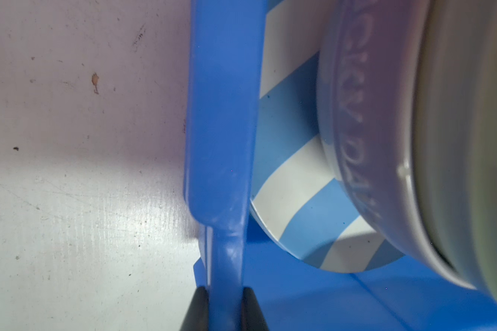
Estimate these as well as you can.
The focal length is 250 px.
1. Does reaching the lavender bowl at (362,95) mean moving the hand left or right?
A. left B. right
B
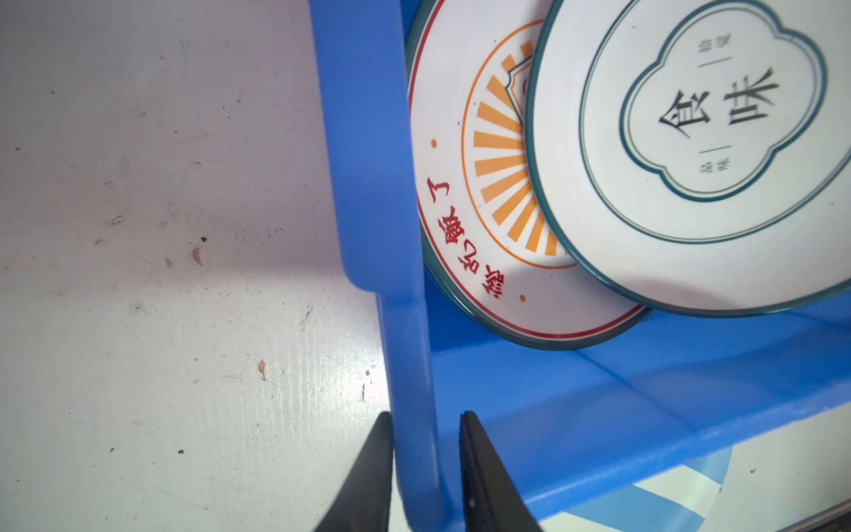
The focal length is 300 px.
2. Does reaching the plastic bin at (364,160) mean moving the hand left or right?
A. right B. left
B
